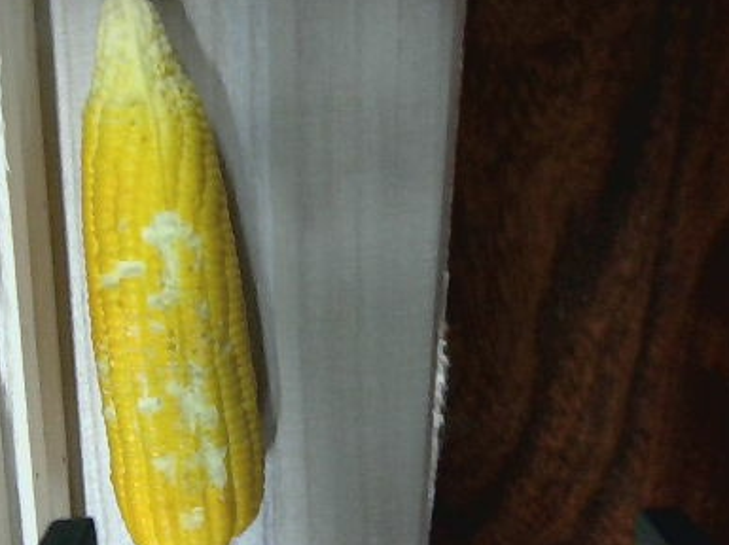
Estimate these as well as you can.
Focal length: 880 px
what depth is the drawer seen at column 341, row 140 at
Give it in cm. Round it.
About 29 centimeters.

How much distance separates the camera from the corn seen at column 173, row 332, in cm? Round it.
It's roughly 25 centimeters from the lens.

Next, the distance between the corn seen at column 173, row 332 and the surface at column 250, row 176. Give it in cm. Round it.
Around 6 centimeters, point to point.

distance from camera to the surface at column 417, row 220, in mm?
It's roughly 296 millimeters from the lens.

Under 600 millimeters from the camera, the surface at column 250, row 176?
Yes

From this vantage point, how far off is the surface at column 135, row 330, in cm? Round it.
It's about 25 centimeters away.

